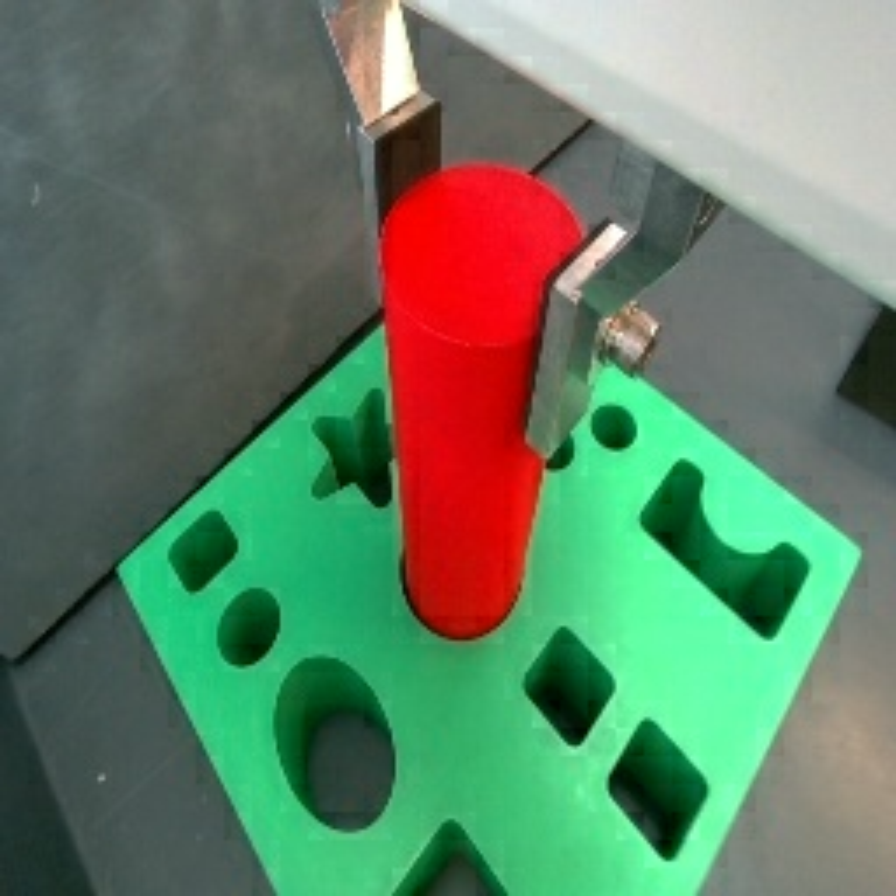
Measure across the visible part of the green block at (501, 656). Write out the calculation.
Physical span ≈ 24.9 cm
Opposite edges: (190, 505), (750, 778)
Apparent span = √((750 − 190)² + (778 − 505)²) = 623 px
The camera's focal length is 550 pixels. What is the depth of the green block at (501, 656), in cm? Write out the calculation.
Depth = focal length × physical span / apparent span = 550 × 24.9 / 623 = 22.0 cm
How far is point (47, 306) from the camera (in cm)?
28.5
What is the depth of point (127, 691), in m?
0.273
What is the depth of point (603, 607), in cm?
22.5
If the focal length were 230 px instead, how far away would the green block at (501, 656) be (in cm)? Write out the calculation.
Depth = focal length × physical span / apparent span = 230 × 24.9 / 623 = 9.2 cm
